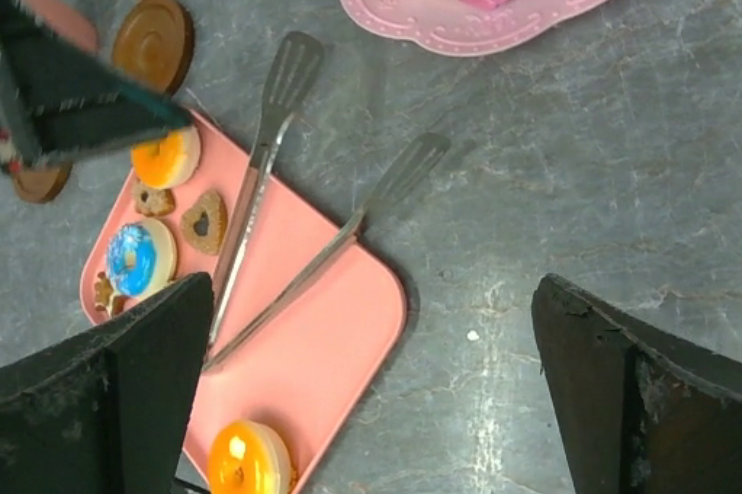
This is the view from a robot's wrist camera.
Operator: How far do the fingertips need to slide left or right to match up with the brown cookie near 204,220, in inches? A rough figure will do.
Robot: 5 inches left, roughly.
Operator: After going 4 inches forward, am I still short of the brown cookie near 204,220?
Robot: yes
